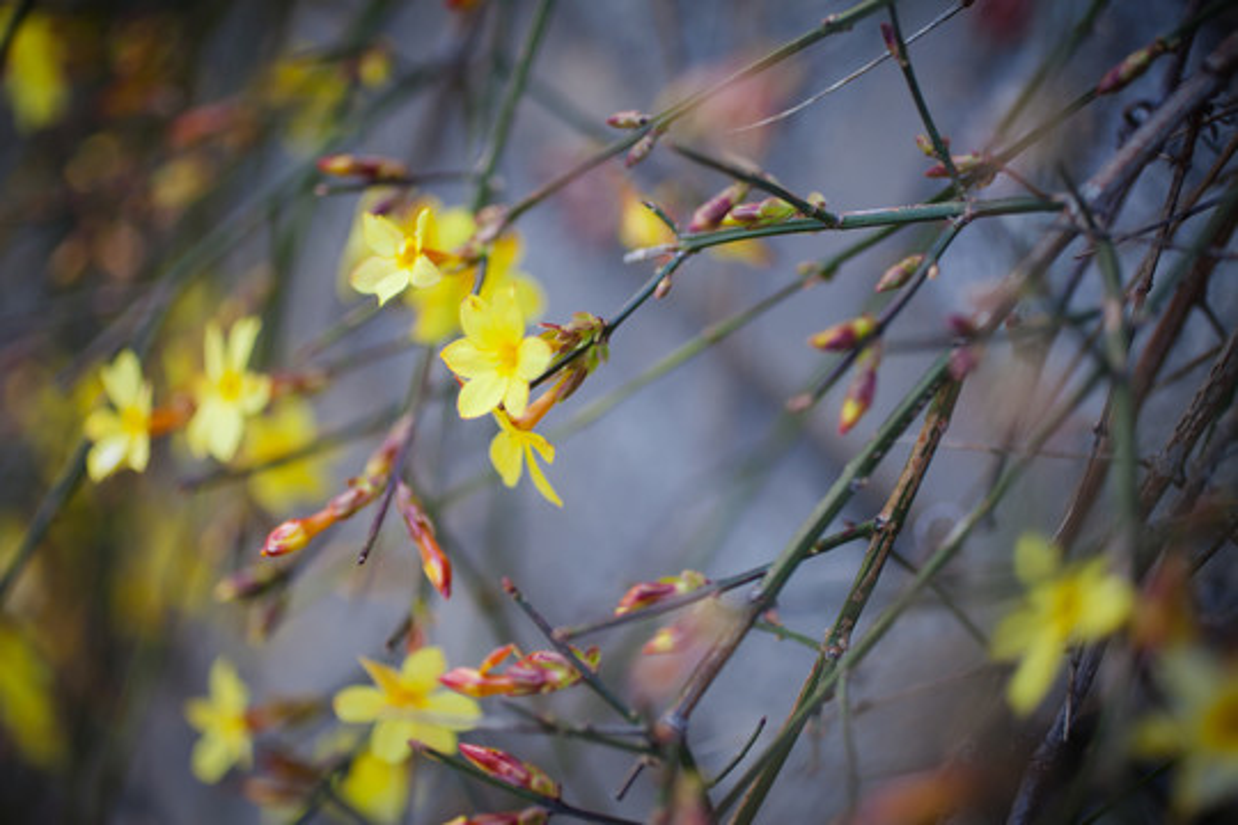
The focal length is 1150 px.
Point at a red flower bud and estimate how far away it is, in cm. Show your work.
Position in the image: (510, 771)
Opposite edges: (459, 745), (560, 791)
Size in the image = √((560 − 459)² + (791 − 745)²) = 111 px
Actual size ≈ 1.8 cm
Distance = focal length × actual size ÷ size in the image = 1150 × 1.8 ÷ 111 = 18.6 cm
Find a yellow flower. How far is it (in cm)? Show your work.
Position in the image: (1055, 617)
Opposite edges: (1009, 702), (1090, 560)
Size in the image = √((1090 − 1009)² + (702 − 560)²) = 163 px
Actual size ≈ 2.3 cm
Distance = focal length × actual size ÷ size in the image = 1150 × 2.3 ÷ 163 = 16.2 cm
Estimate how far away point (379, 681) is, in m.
0.215
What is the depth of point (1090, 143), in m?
0.237
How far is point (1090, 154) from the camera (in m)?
0.237
